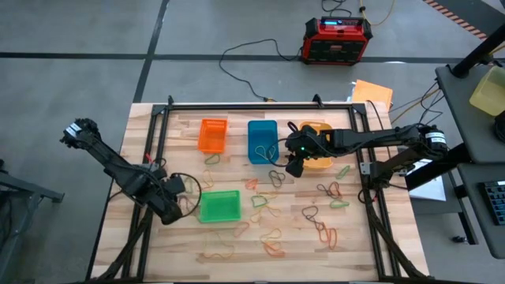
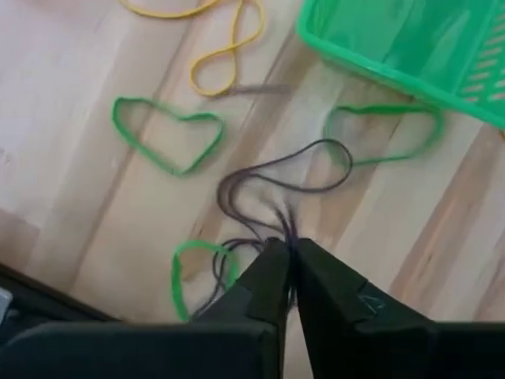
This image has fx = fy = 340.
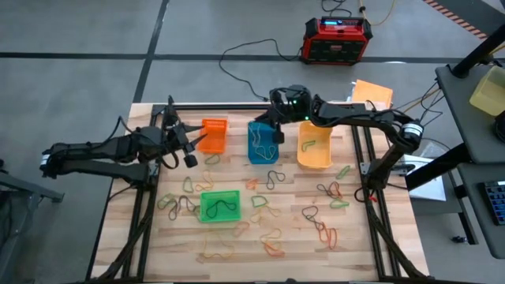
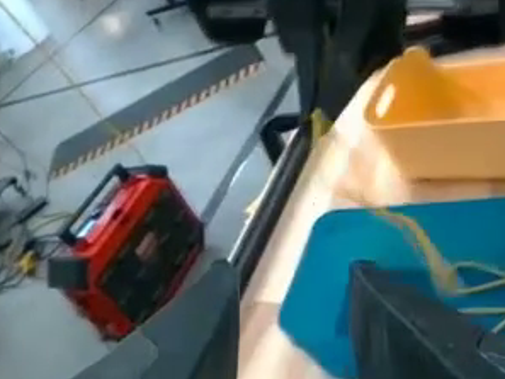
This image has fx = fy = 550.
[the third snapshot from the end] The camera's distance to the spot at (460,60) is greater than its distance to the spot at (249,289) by 130 mm.
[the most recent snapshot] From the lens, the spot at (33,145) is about 3895 mm away.
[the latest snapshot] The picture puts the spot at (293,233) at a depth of 578 mm.
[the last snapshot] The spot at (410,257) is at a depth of 465 mm.
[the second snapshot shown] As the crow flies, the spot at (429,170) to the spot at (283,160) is 92 mm.
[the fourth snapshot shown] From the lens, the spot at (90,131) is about 3588 mm away.
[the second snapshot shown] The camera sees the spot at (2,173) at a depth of 219 mm.
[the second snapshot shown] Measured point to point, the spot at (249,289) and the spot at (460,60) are 205 mm apart.
